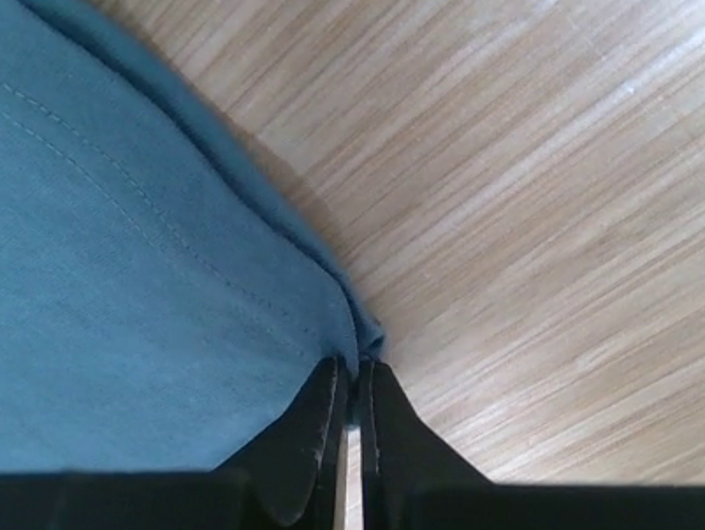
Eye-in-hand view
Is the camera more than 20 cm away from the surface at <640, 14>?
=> No
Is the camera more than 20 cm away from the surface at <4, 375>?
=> No
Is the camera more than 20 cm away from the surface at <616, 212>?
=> No
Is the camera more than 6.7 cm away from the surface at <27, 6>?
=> Yes
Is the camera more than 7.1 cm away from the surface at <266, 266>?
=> Yes
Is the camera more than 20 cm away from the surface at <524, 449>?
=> No
